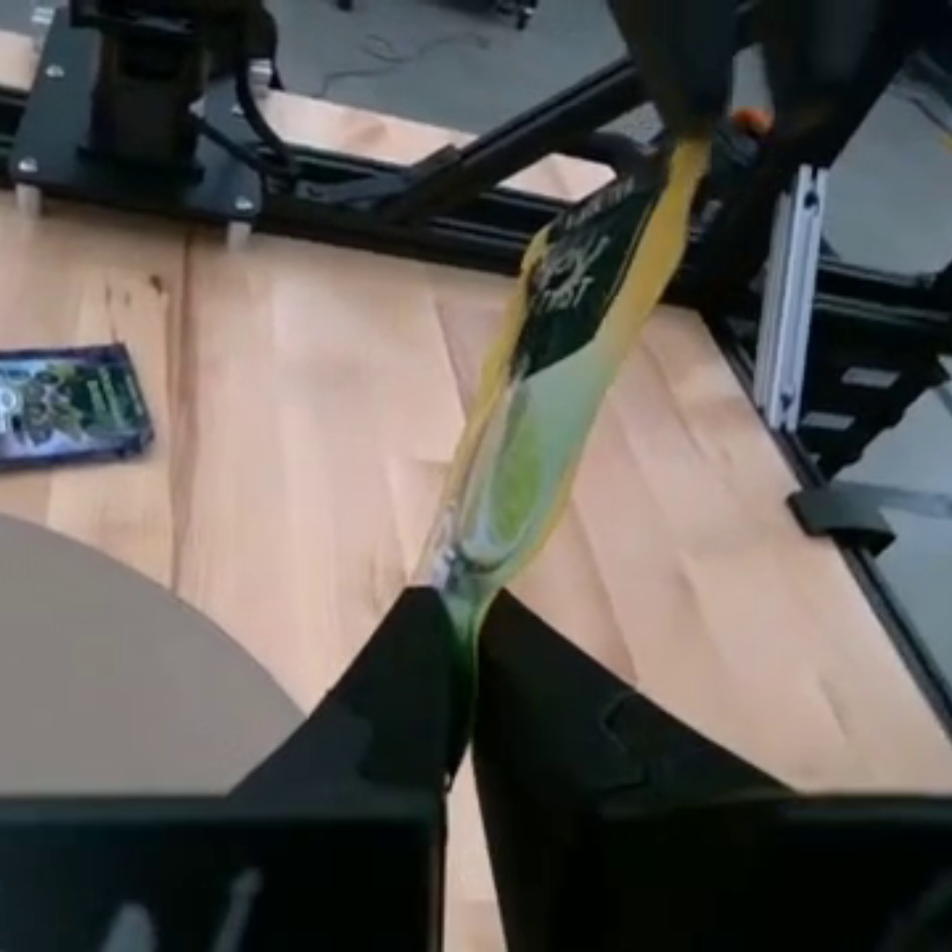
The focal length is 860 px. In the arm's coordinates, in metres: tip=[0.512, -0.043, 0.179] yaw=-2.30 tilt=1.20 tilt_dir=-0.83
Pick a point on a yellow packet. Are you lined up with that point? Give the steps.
Yellow packet: pixel (598, 265)
Where the gripper would land if it went straight down: (458, 632)
Gap right in the image ≈ 0.006 m
Gap up in the image ≈ 0.027 m
Image right, in the arm's axes = (cos(yaw), sin(yaw)) = (cos(-2.30), sin(-2.30)) = (-0.666, -0.746)
Image up, in the arm's axes = (-sin(yaw), cos(yaw)) = (0.746, -0.666)
Move = gap right · image right + gap up · image up = 0.006 · (-0.666, -0.746) + 0.027 · (0.746, -0.666) = (0.016, -0.022) m
New position = tip + move = (0.512, -0.043) + (0.016, -0.022) = (0.528, -0.065) m
Distance to move = √(0.016² + (-0.022)²) = 0.027 m
Lined up (within 0.02 m)? 0.027 ≥ 0.02, so no
